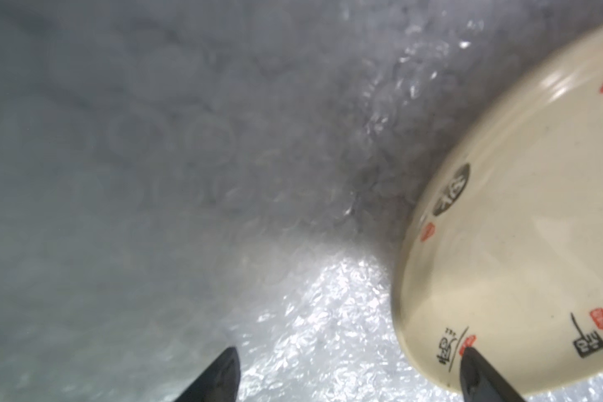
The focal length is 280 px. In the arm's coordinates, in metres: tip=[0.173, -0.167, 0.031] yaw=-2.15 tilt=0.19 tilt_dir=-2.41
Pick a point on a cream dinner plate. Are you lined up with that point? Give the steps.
Cream dinner plate: at (565, 251)
Going straight down, the gripper lands at: (333, 305)
Gap right in the picture: about 0.096 m
Gap up in the picture: about 0.017 m
Picture right, in the arm's axes = (cos(yaw), sin(yaw)) = (cos(-2.15), sin(-2.15)) = (-0.547, -0.837)
Picture up, in the arm's axes = (-sin(yaw), cos(yaw)) = (0.837, -0.547)
Move = gap right * picture right + gap up * picture up = 0.096 * (-0.547, -0.837) + 0.017 * (0.837, -0.547) = (-0.038, -0.090) m
Target = tip + move = (0.173, -0.167) + (-0.038, -0.090) = (0.135, -0.257) m
Length of the move = sqrt((-0.038)^2 + (-0.090)^2) = 0.098 m
Lined up (within 0.02 m)? 0.098 >= 0.02, so no
